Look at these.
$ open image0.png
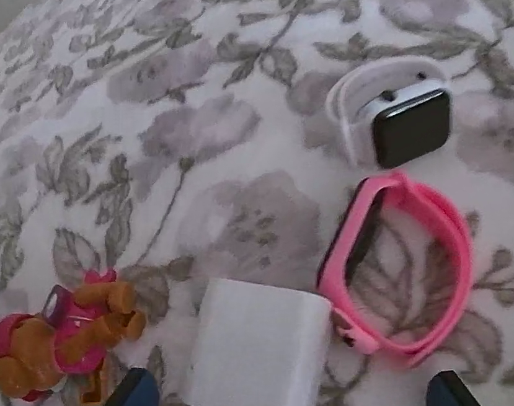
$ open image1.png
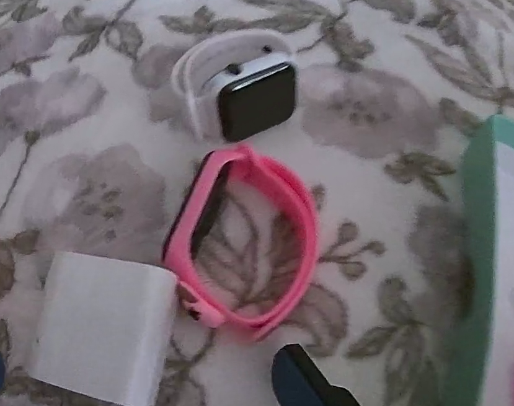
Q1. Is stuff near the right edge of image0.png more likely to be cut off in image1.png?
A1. no

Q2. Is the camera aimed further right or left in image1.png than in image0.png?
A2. right

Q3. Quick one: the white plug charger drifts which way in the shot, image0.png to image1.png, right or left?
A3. left

